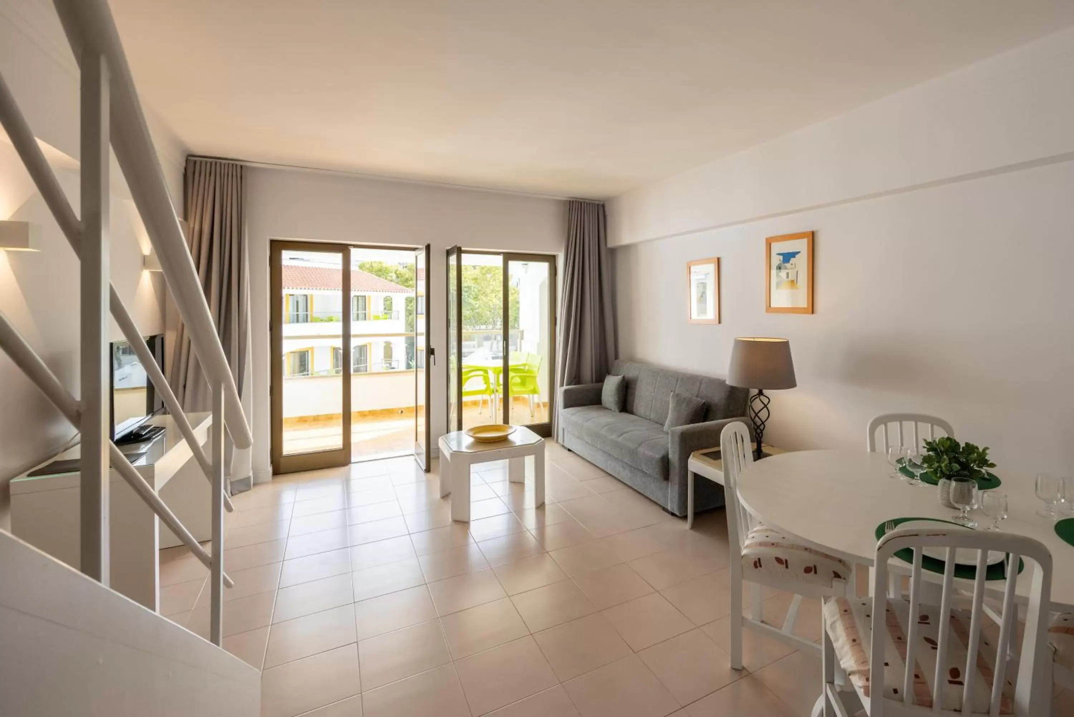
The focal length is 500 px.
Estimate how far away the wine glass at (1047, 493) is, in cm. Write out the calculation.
Endpoints: (1049, 474), (1048, 517)
Actual span ≈ 15.0 cm
Span in the image = √((1049 - 1048)² + (517 - 474)²) = 43 px
Distance = focal length · actual span / span in the image = 500 · 15.0 / 43 = 174.4 cm
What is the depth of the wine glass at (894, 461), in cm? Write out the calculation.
Endpoints: (902, 446), (899, 479)
Actual span ≈ 14.8 cm
Span in the image = √((902 - 899)² + (479 - 446)²) = 33 px
Distance = focal length · actual span / span in the image = 500 · 14.8 / 33 = 224.2 cm
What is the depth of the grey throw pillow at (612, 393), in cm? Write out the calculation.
Endpoints: (614, 375), (614, 411)
Actual span ≈ 36.4 cm
Span in the image = 411 - 375 = 36 px
Distance = focal length · actual span / span in the image = 500 · 36.4 / 36 = 505.6 cm
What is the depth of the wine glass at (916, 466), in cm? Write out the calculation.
Endpoints: (916, 447), (915, 485)
Actual span ≈ 16.1 cm
Span in the image = √((916 - 915)² + (485 - 447)²) = 38 px
Distance = focal length · actual span / span in the image = 500 · 16.1 / 38 = 211.8 cm
